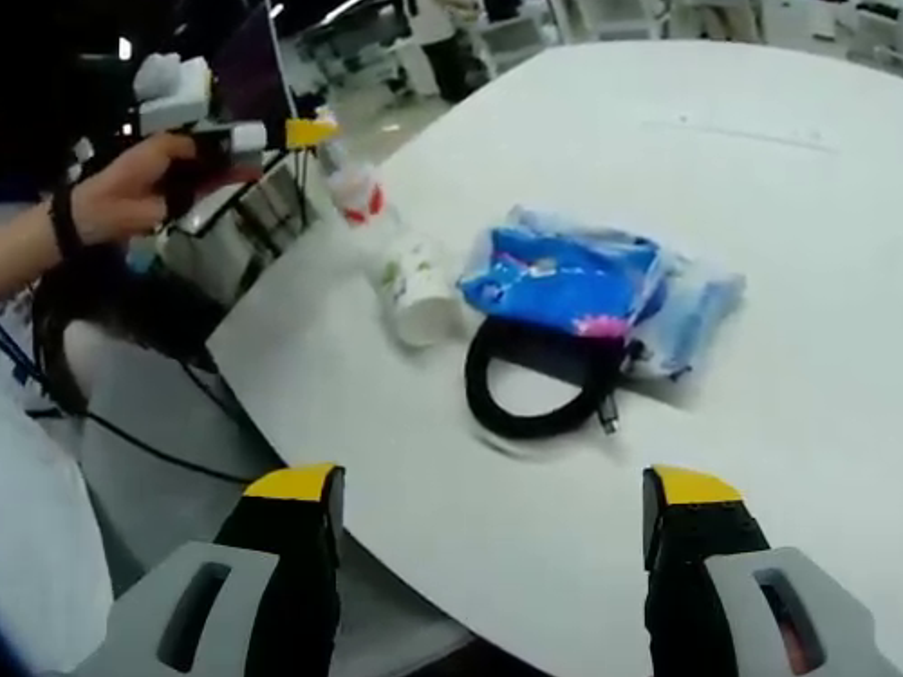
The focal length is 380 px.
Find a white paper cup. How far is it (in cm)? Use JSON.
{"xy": [419, 298], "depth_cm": 28.7}
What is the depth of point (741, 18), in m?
1.710
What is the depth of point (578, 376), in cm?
25.4
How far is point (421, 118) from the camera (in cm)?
334.3
